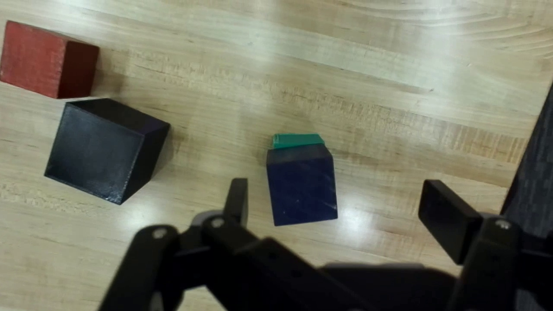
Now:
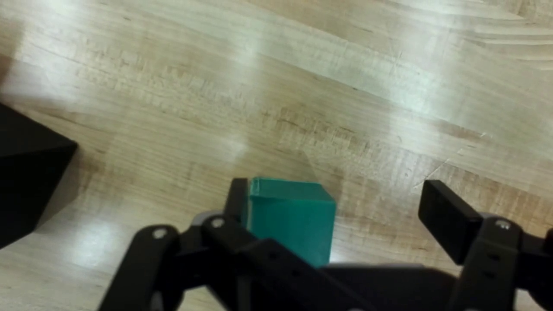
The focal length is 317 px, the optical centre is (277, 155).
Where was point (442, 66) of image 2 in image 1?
[400, 46]
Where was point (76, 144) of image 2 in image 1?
[169, 124]
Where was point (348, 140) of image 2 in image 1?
[340, 103]
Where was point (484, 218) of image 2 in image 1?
on the gripper
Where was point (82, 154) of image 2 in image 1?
[173, 130]
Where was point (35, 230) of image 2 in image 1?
[151, 180]
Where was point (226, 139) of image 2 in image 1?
[260, 112]
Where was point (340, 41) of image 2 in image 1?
[328, 38]
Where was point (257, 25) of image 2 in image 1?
[273, 34]
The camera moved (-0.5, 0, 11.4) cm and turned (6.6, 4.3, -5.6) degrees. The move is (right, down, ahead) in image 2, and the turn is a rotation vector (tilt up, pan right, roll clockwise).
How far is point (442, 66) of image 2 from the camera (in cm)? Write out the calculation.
Same point in image 1: (400, 46)
Lens distortion: small
With the camera's turn undone = (400, 46) rotated by (-6.6, -4.3, 5.6) degrees = (378, 98)
Disparity in x = 378 - 442 = -64 px
Pixels from centre = 378 - 277 = 101 px
Depth = (focal length * move right - pixels from centre * move ahead) / disparity = (317 * (-0.5) - 101 * 11.4) / (-64) = (-158.5 - 1151.4) / (-64) = -1309.9 / (-64) = 20.5 cm
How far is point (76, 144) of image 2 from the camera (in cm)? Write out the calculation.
Same point in image 1: (169, 124)
Lens distortion: small
With the camera's turn undone = (169, 124) rotated by (-6.6, -4.3, 5.6) degrees = (144, 148)
Disparity in x = 144 - 76 = 68 px
Pixels from centre = 144 - 277 = -133 px
Depth = (focal length * move right - pixels from centre * move ahead) / disparity = (317 * (-0.5) - (-133) * 11.4) / 68 = (-158.5 - (-1516.2)) / 68 = 1357.7 / 68 = 20.0 cm
